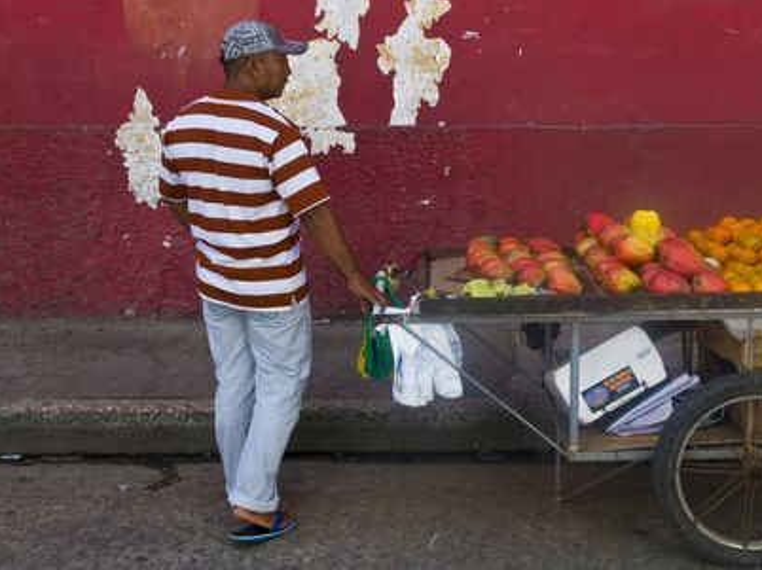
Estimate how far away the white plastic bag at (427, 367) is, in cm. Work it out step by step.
Opposite edges: (425, 323), (425, 406)
True size ≈ 27.7 cm
Apparent size = 406 − 323 = 83 px
Focal length ≈ 1070 px
Distance = focal length × true size ÷ apparent size = 1070 × 27.7 ÷ 83 = 357.1 cm
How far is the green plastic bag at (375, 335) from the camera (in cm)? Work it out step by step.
Opposite edges: (387, 266), (373, 379)
True size ≈ 38.1 cm
Apparent size = √((387 − 373)² + (379 − 266)²) = 114 px
Distance = focal length × true size ÷ apparent size = 1070 × 38.1 ÷ 114 = 357.6 cm
